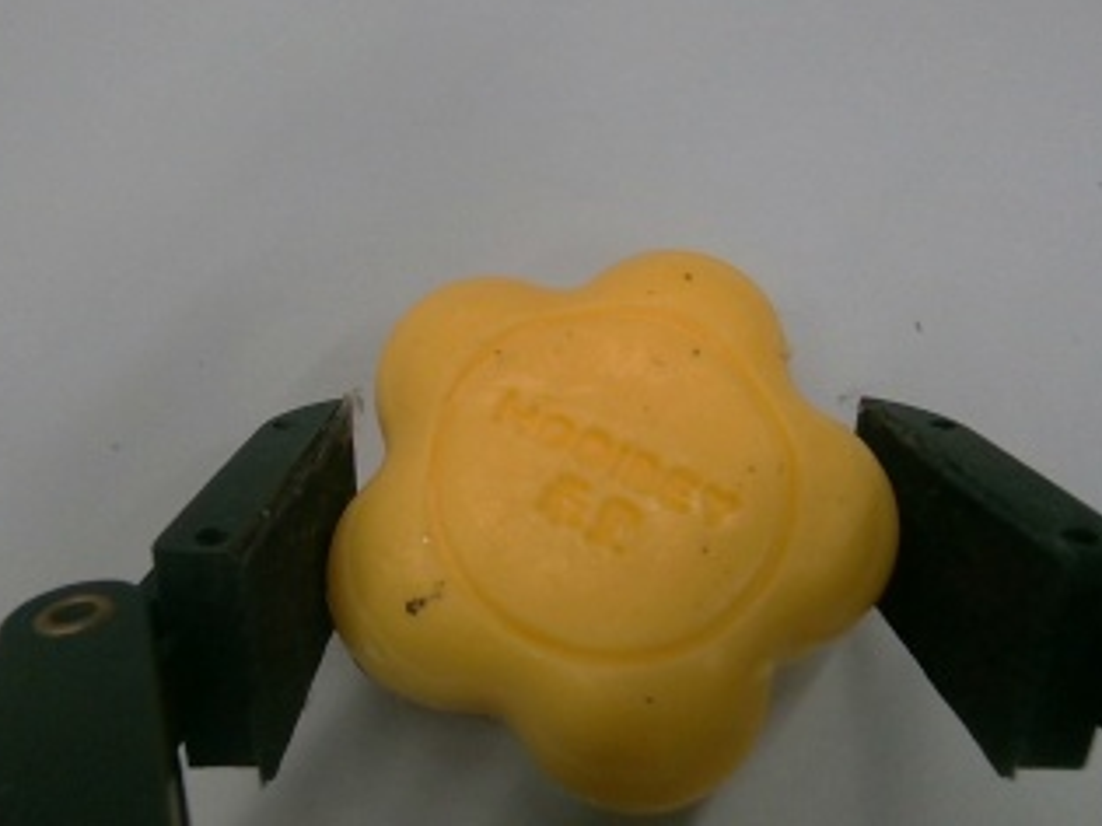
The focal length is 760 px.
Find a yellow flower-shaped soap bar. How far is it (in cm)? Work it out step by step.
Location: (617, 533)
Endpoints: (378, 374), (835, 632)
Size in the image = sqrt((835 - 378)**2 + (632 - 374)**2) = 525 px
True size ~ 5.1 cm
Depth = focal length * true size / size in the image = 760 * 5.1 / 525 = 7.4 cm
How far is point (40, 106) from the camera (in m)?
0.145
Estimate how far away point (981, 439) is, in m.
0.083
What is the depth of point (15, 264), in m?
0.133
